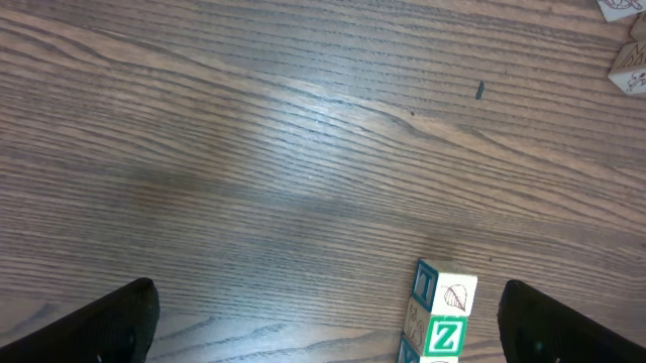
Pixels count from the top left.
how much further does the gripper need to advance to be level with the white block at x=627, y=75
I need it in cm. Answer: approx. 19.3 cm
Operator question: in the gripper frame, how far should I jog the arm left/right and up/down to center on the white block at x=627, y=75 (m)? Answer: 0.236 m right and 0.036 m up
